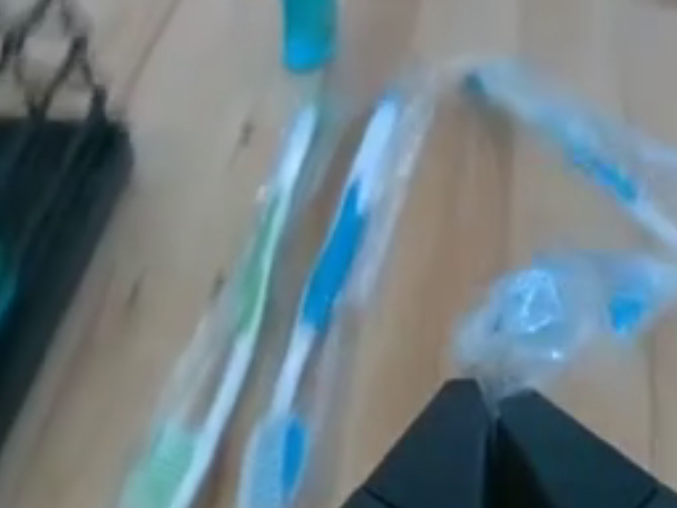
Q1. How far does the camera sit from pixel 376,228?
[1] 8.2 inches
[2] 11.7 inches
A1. [2] 11.7 inches

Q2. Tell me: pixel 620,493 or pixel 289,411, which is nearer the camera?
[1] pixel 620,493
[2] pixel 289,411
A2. [1] pixel 620,493

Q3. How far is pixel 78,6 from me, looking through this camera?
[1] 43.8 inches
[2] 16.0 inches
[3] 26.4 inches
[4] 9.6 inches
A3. [2] 16.0 inches

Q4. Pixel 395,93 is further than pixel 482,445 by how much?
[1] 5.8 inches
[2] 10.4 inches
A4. [2] 10.4 inches

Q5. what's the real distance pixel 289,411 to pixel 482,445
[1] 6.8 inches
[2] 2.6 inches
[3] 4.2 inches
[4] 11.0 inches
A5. [1] 6.8 inches

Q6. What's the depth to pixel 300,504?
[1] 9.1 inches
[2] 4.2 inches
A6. [1] 9.1 inches

